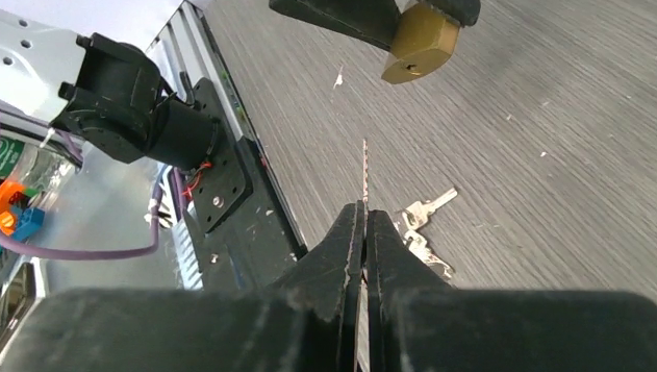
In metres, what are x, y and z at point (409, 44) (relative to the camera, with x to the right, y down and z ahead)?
(0.040, -0.069, 0.213)

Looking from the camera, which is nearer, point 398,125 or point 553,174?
point 553,174

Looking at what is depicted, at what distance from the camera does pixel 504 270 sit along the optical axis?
24.6cm

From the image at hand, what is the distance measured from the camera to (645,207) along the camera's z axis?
0.207 m

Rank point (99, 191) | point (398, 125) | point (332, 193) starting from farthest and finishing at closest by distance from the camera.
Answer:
point (99, 191), point (332, 193), point (398, 125)

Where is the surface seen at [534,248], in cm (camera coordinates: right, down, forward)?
(11.3, 3.4, 23.8)

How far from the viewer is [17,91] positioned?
1.153ft

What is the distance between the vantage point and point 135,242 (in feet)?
1.776

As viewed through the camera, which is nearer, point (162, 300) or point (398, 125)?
point (162, 300)

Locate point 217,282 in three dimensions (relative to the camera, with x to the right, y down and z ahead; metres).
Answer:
(-0.096, 0.085, 0.410)

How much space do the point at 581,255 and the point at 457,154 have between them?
100mm

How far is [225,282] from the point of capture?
0.403 metres

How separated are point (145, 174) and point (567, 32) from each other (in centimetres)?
49.7

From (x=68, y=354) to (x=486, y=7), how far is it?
33.4 cm

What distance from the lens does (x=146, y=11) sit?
0.678 metres

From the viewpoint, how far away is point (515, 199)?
0.253 metres

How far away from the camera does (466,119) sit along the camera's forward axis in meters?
0.292

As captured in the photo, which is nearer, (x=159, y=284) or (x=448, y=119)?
(x=448, y=119)

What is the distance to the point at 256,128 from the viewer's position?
45.4cm

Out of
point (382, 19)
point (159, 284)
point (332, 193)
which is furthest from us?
point (159, 284)

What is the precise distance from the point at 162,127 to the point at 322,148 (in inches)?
6.18

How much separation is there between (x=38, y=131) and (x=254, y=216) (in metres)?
0.509

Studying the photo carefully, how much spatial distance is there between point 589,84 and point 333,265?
22.3 cm
